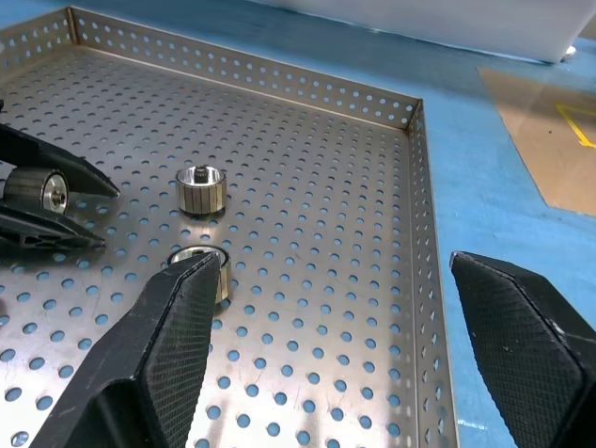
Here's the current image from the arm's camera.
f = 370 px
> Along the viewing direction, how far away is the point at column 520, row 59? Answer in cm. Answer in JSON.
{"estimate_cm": 69.8}
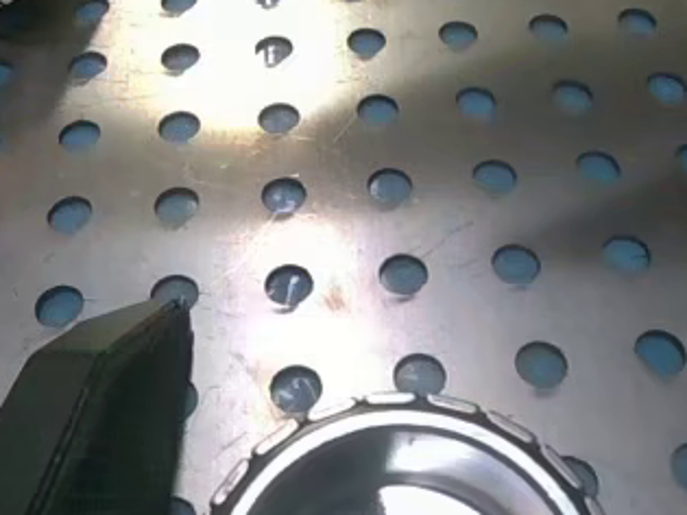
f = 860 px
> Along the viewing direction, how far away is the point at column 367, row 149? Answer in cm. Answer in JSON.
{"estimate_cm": 13.1}
